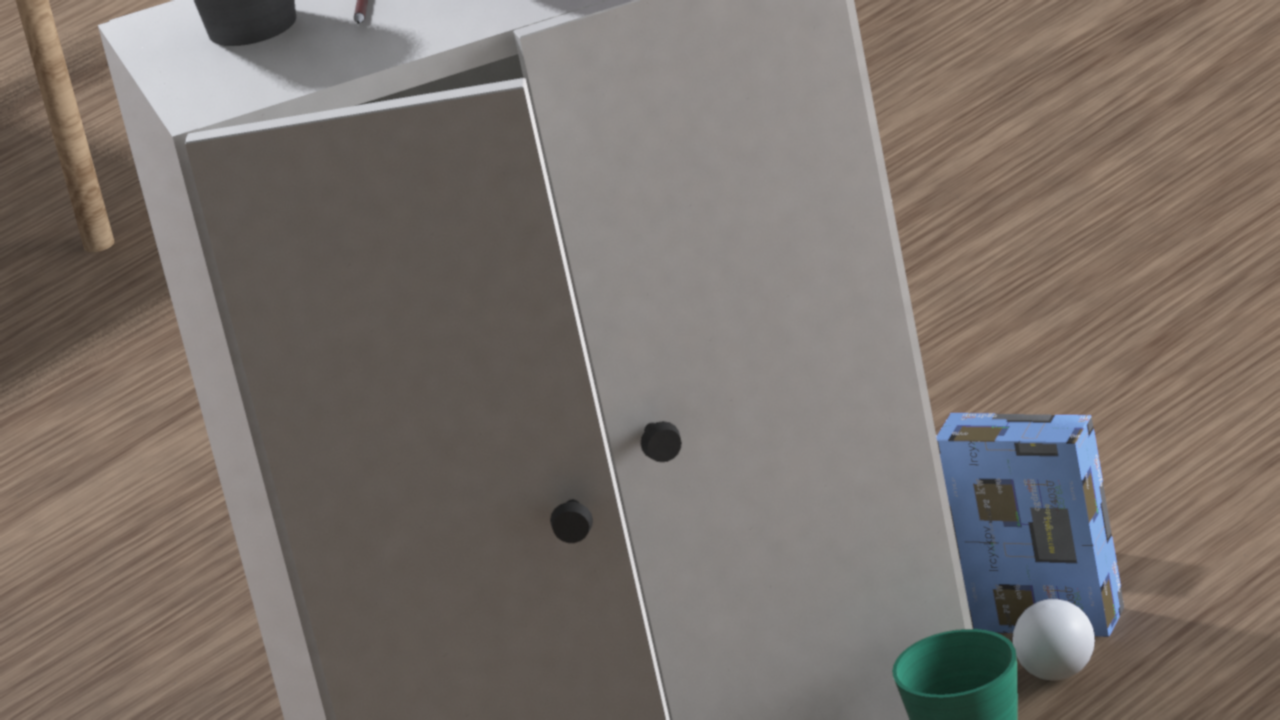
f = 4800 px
Question: In this picture, how far from the camera is the ball at (1053, 639) (meters)?
Answer: About 3.33 metres from the camera.

Question: i need the depth for the spot at (1018, 593)
Report lengths in meters.
Answer: Its depth is about 3.42 metres.

Question: Tell me if the box at (1029, 517) is nearer to the camera than 1.5 metres. (Y/N)
Answer: N

Question: Judge whether the spot at (753, 632) lies more than 5 metres away from the camera. (Y/N)
Answer: N

